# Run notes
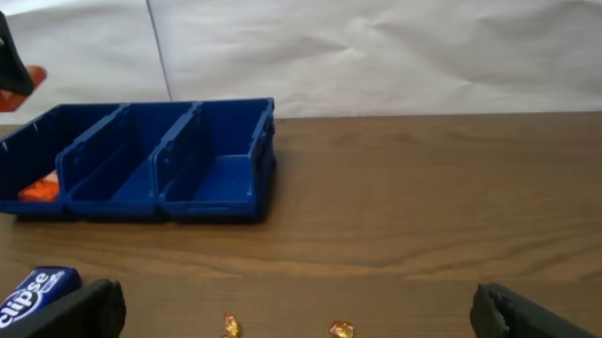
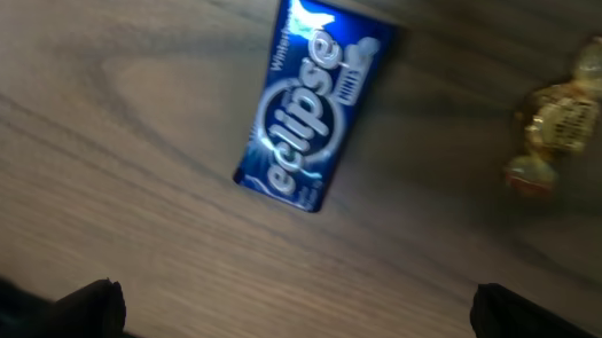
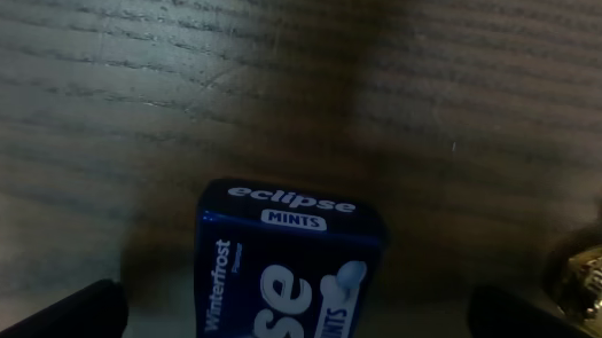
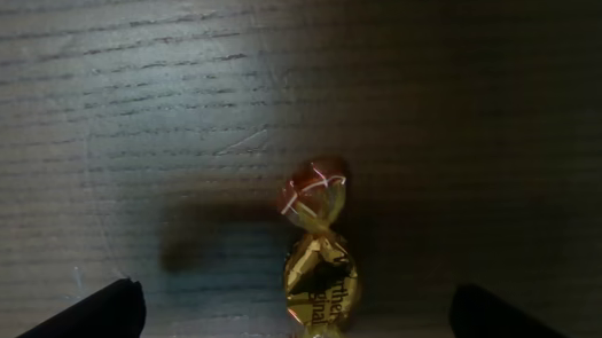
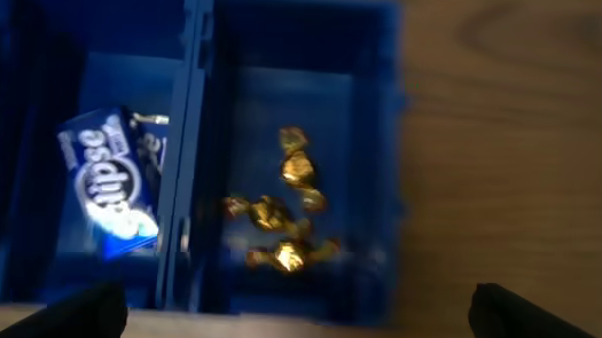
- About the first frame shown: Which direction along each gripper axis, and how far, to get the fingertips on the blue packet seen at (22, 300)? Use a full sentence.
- Measured from the fingertips in the gripper frame, the blue packet seen at (22, 300) lies 21.7 centimeters to the left, 15.1 centimeters down and 12.6 centimeters forward.
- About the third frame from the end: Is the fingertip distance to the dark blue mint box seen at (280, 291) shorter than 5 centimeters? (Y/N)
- Y
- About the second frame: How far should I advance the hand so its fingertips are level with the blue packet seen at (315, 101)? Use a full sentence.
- Ignoring sideways offset, the blue packet seen at (315, 101) is ahead of the fingertips along the approach axis by 5.2 centimeters.
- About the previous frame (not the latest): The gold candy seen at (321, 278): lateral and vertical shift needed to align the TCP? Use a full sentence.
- The planar move that aligns the end effector with the gold candy seen at (321, 278) is 0.5 centimeters to the right and 0.5 centimeters up.
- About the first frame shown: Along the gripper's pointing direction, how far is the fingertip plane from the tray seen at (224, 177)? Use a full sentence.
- The tray seen at (224, 177) lies ahead of the gripper tips, along the gripper axis, by 33.0 centimeters.
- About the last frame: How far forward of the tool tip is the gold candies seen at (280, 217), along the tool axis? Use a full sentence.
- The gold candies seen at (280, 217) lie ahead of the gripper tips, along the gripper axis, by 12.2 centimeters.
